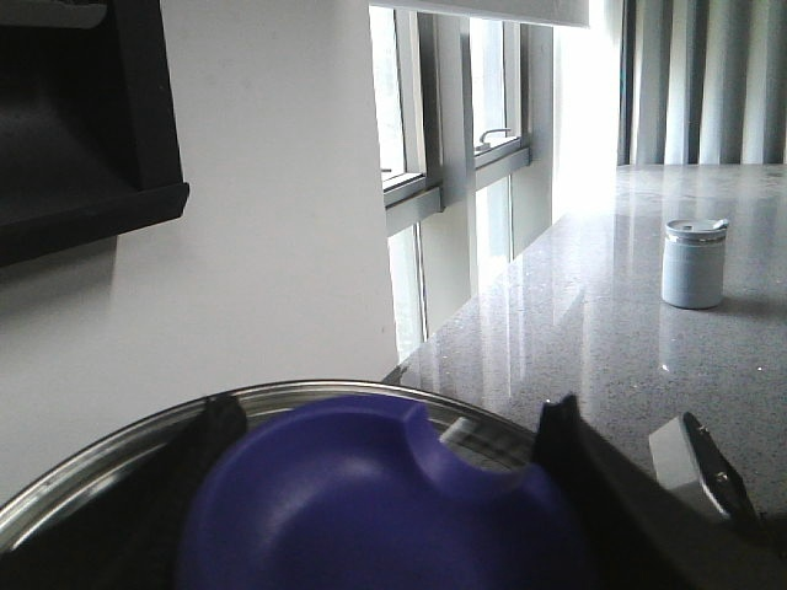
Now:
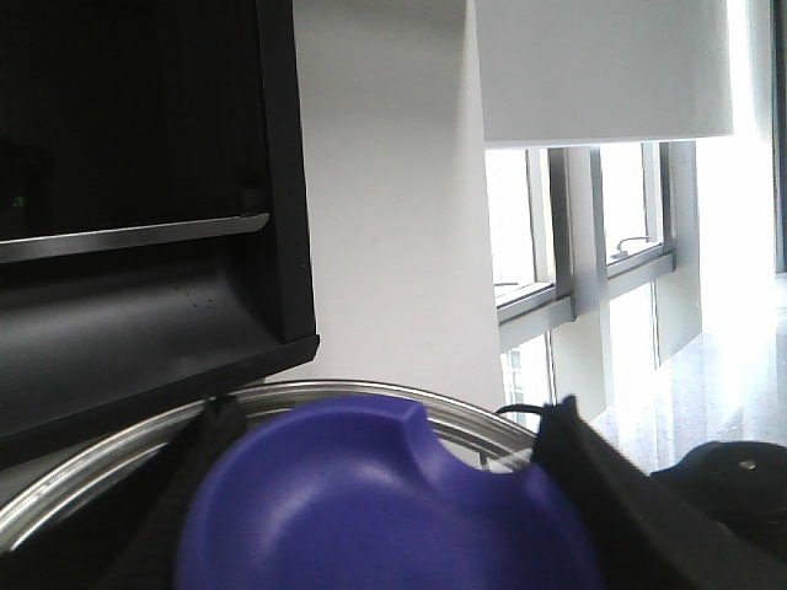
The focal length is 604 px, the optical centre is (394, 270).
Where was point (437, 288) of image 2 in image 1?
[320, 150]
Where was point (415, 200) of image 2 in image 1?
[292, 40]
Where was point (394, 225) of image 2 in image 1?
[269, 67]
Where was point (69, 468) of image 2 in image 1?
moved
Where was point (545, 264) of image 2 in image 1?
[415, 153]
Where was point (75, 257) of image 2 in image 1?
out of view
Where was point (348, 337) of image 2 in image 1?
[221, 200]
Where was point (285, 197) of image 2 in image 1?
out of view
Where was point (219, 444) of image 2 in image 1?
on the gripper
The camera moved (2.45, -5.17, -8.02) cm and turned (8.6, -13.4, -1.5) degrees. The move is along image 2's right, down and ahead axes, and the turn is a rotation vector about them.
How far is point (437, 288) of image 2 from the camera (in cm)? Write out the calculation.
Same point in image 1: (320, 150)
Lens distortion: small
Corrected for the turn = (320, 150) rotated by (-8.6, 13.4, 1.5) degrees = (464, 243)
Disparity in y = 243 - 288 = -45 px
Pixels from centre = 243 - 270 = -27 px
Depth = (focal length × move down - pixels from centre × move ahead) / disparity = (604 × (-5.17) - (-27) × (-8.02)) / (-45) = (-3122.68 - 216.54) / (-45) = -3339.22 / (-45) = 74.2 cm
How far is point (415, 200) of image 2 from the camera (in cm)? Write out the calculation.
Same point in image 1: (292, 40)
Lens distortion: small
Corrected for the turn = (292, 40) rotated by (-8.6, 13.4, 1.5) degrees = (440, 140)
Disparity in y = 140 - 200 = -60 px
Pixels from centre = 140 - 270 = -130 px
Depth = (focal length × move down - pixels from centre × move ahead) / disparity = (604 × (-5.17) - (-130) × (-8.02)) / (-60) = (-3122.68 - 1042.6) / (-60) = -4165.28 / (-60) = 69.4 cm
